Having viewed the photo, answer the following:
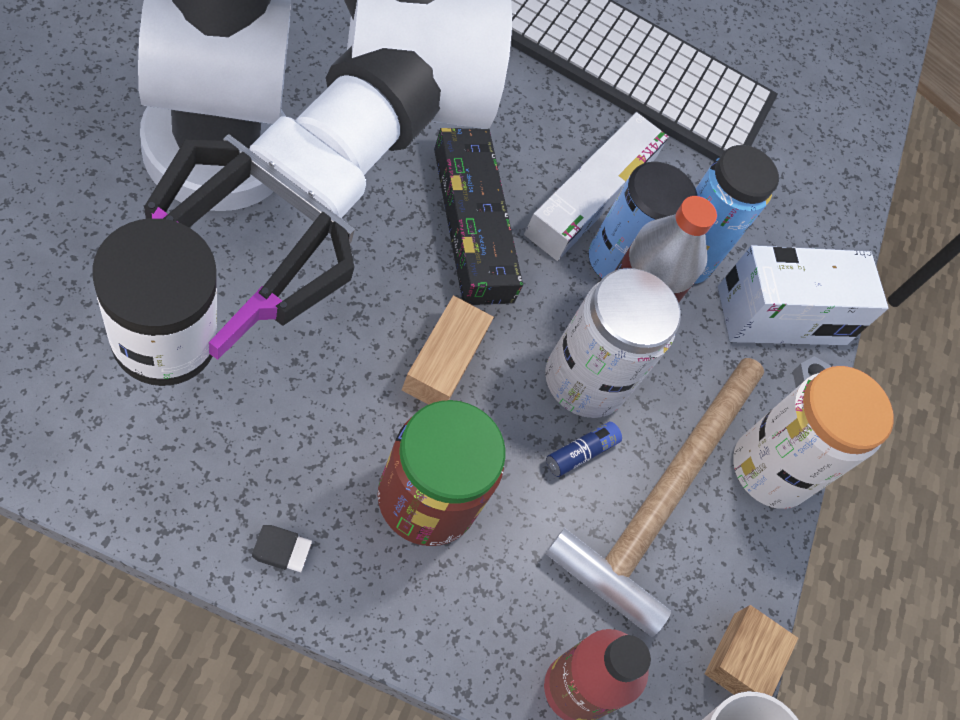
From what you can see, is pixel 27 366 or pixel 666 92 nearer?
pixel 27 366

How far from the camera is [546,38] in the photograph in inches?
44.38

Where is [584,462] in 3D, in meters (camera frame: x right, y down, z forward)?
(0.092, 0.090, 0.912)

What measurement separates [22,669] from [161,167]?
94.0 cm

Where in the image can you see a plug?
[281, 548]

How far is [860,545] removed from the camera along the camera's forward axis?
1.923m

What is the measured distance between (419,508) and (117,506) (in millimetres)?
240

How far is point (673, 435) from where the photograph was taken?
0.957 metres

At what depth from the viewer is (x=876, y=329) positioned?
216.5cm

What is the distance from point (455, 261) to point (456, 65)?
0.265 meters

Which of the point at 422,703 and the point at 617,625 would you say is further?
the point at 617,625

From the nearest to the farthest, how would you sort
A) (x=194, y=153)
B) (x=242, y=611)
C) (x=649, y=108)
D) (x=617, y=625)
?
(x=194, y=153) → (x=242, y=611) → (x=617, y=625) → (x=649, y=108)

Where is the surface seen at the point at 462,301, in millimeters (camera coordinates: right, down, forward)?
(-16, -52, 934)

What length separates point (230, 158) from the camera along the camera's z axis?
723 mm

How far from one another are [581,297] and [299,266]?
36.8 centimetres

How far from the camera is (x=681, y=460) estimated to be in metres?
0.920

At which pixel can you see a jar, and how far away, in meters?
[813,437], 0.838 meters

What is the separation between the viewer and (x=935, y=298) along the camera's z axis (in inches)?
88.23

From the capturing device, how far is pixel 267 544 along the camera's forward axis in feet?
2.678
